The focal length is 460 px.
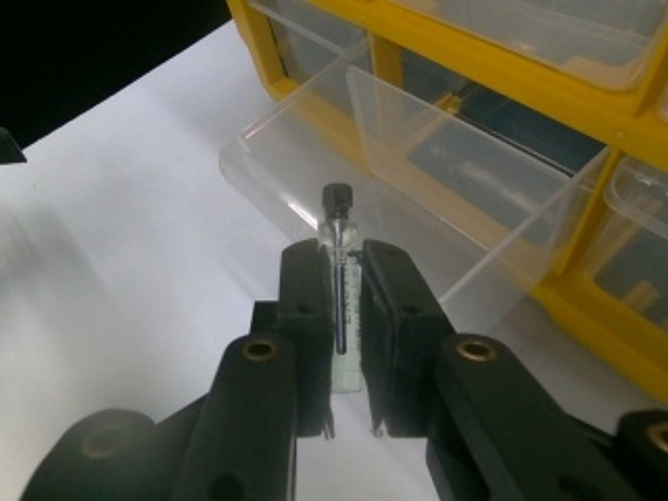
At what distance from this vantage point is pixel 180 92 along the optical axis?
0.406 m

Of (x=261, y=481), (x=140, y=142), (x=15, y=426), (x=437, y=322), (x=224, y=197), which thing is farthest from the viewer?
(x=140, y=142)

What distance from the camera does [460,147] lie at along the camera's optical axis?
0.629ft

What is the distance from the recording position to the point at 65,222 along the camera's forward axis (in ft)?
1.116

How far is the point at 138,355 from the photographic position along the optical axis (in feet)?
0.870

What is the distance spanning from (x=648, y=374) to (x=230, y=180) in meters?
0.192

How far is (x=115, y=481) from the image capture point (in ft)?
0.152

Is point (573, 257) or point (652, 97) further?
point (573, 257)

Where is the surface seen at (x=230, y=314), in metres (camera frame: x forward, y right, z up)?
(0.269, -0.062, -0.038)

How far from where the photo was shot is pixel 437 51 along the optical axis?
18.8 centimetres

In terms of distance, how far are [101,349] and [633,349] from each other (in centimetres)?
27.9

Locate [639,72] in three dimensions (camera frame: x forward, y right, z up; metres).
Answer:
(0.138, 0.088, 0.052)

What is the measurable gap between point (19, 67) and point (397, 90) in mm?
569

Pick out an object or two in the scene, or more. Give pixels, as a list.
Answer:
- black-capped glass vial (339, 241)

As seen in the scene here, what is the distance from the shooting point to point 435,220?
27.6cm

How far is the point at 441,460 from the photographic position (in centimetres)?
7.2

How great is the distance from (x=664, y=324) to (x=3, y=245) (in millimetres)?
424

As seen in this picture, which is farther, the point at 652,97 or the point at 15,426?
the point at 15,426
